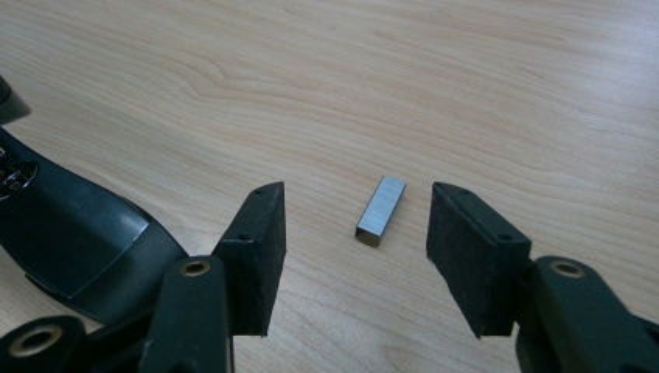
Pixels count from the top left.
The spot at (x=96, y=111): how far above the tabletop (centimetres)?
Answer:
around 0.0 centimetres
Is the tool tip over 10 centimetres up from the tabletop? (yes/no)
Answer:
no
